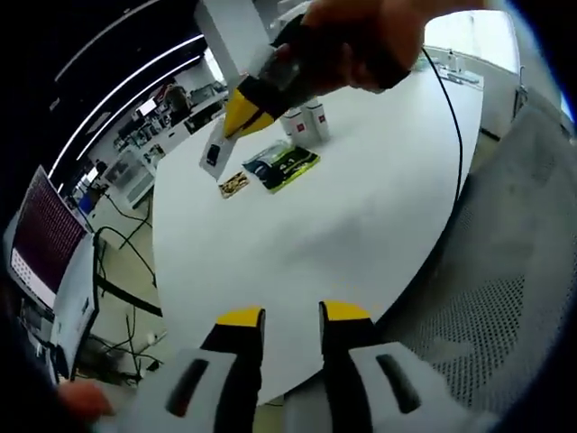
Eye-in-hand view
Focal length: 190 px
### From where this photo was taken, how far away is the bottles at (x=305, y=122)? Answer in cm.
34.6 centimetres.

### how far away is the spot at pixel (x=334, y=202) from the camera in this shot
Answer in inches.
10.8 inches.

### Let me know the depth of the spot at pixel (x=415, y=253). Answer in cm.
18.6 centimetres.

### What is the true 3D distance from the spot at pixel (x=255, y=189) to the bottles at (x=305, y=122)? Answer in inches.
6.6 inches.

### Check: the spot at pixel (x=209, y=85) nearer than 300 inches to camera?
Yes.

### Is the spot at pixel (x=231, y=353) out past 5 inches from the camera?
No.

